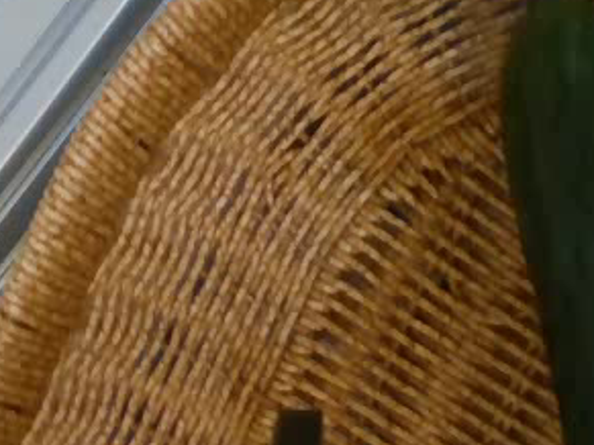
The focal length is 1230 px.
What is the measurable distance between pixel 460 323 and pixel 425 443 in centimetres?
3.3

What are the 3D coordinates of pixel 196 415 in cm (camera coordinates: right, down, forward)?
(-2.7, 5.2, 33.3)

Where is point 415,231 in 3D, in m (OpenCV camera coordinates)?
(0.032, 0.002, 0.327)

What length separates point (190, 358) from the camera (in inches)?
13.00

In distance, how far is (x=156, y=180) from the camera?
0.315 meters

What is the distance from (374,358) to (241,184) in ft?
0.192

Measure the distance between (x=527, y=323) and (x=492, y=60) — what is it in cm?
6.9

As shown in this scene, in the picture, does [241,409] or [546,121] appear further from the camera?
[241,409]

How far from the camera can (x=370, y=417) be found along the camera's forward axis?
1.077ft

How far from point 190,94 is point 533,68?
85mm

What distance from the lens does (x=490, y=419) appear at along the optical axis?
12.52 inches

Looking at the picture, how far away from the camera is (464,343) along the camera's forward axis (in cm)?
32.3

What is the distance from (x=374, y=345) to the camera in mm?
329

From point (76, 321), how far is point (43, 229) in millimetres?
27

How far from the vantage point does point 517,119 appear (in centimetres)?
30.1

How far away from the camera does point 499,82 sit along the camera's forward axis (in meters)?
0.316

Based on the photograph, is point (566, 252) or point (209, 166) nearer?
point (566, 252)

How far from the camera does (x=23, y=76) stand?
0.448 meters

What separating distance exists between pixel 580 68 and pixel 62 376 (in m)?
0.152

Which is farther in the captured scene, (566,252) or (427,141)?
(427,141)

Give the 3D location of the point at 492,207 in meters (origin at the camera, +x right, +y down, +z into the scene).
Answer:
(0.052, -0.004, 0.323)
